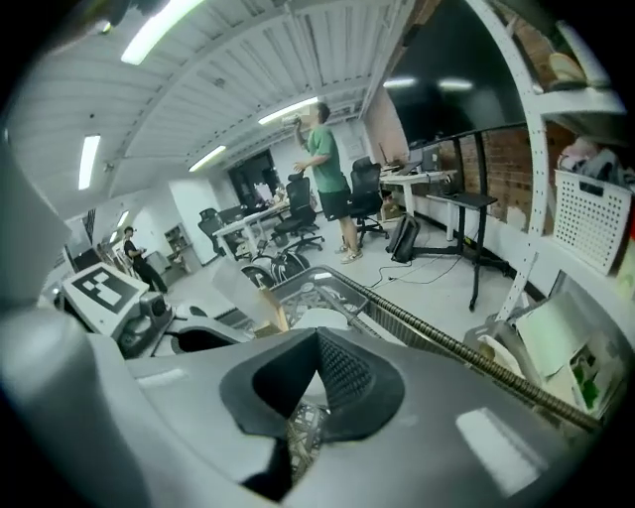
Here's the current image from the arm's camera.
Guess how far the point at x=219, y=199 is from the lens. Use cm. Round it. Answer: About 405 cm.
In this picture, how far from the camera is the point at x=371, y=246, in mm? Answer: I'd say 1849 mm.
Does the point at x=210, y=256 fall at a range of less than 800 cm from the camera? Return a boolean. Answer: true
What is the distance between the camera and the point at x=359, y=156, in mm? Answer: The camera is 3903 mm from the point at x=359, y=156.
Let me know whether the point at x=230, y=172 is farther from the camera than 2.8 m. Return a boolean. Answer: true
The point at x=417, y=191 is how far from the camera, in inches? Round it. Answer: 82 in from the camera.
